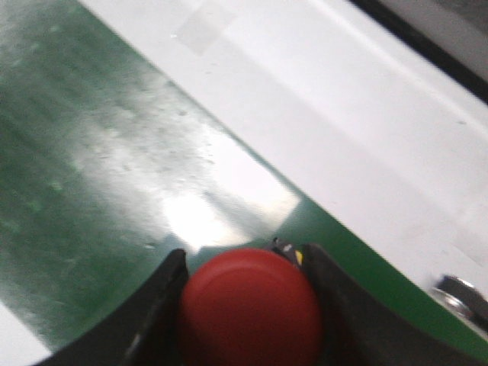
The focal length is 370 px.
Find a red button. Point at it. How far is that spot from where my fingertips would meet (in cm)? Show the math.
Where the fingertips would meet: at (251, 277), depth: about 11.7 cm
Red button: at (249, 312), depth: about 9.1 cm
Forward = object depth - fingertip depth = 9.1 - 11.7 = -2.6 cm
Right of the fingertips: about -0.1 cm
Down from the fingertips: about 0.1 cm
Distance = sqrt(forward^2 + right^2 + down^2) = sqrt((-2.6)^2 + (-0.1)^2 + 0.1^2) = 2.6 cm
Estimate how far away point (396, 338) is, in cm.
6.8
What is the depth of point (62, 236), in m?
0.205
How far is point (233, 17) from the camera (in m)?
0.313
